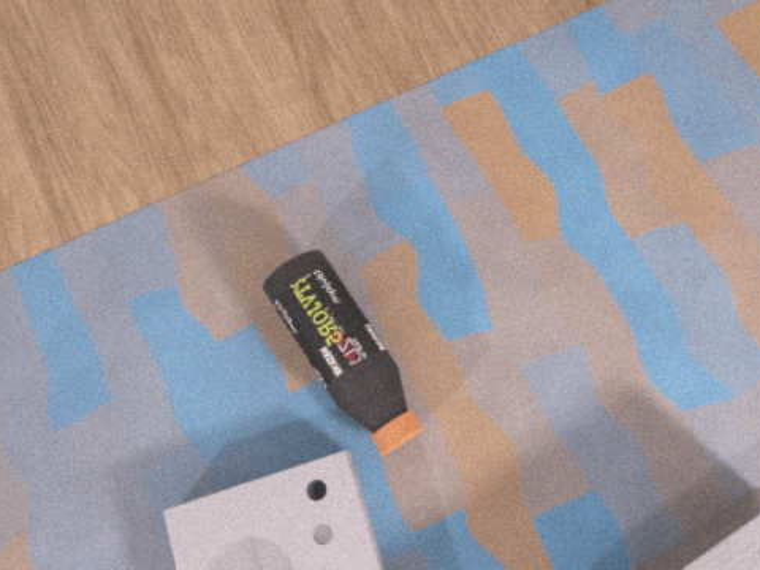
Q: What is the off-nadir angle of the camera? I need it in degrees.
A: about 16°
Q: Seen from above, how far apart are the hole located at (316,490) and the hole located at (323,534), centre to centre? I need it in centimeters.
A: about 3 centimetres
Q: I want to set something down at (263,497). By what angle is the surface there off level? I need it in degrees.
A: about 0°
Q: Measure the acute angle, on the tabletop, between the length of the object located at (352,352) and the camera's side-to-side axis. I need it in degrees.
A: about 57°
